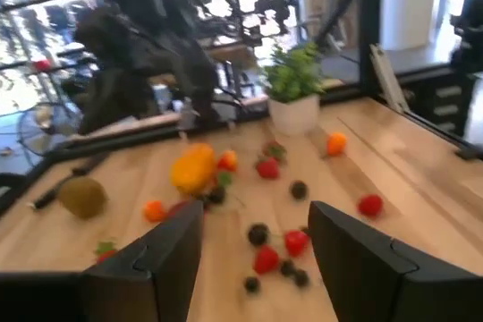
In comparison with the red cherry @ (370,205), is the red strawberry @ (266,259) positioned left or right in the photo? left
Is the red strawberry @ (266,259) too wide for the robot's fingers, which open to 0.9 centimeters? yes
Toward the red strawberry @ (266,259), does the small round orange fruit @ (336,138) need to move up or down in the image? down
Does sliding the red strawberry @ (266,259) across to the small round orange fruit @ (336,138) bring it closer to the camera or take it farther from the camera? farther
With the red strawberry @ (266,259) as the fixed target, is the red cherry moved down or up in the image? down
